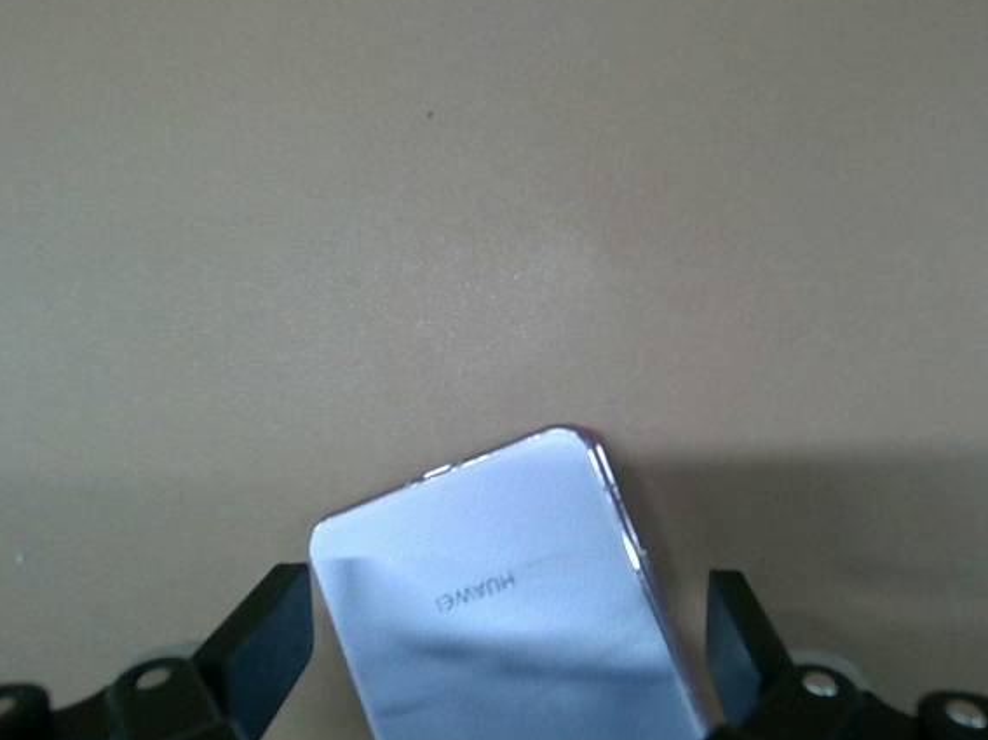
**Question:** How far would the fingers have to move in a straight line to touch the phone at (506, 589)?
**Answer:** 0.9cm

